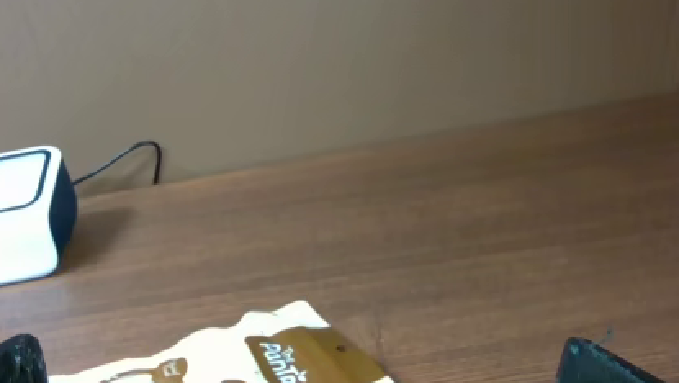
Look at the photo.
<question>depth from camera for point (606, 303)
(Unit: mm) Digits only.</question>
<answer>369</answer>
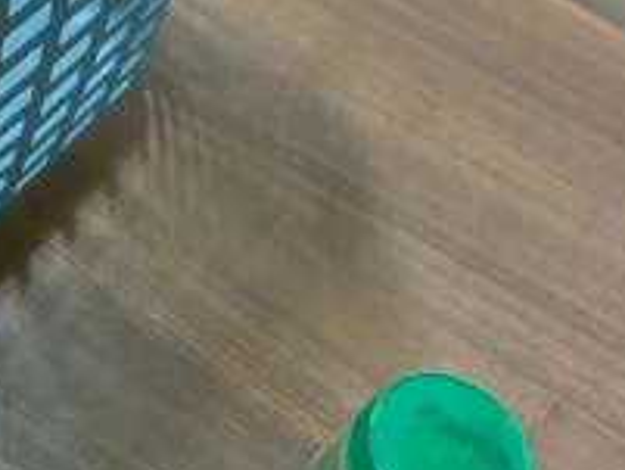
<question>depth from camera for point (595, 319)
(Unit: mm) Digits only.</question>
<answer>579</answer>
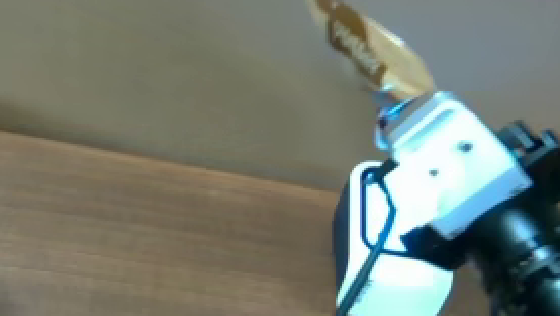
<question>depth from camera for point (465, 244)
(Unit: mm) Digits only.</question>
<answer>406</answer>
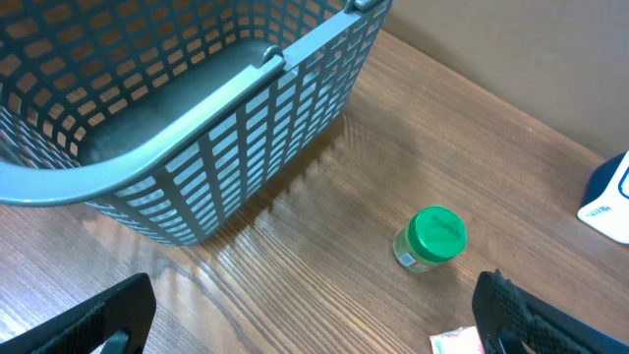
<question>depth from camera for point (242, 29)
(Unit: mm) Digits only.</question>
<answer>565</answer>
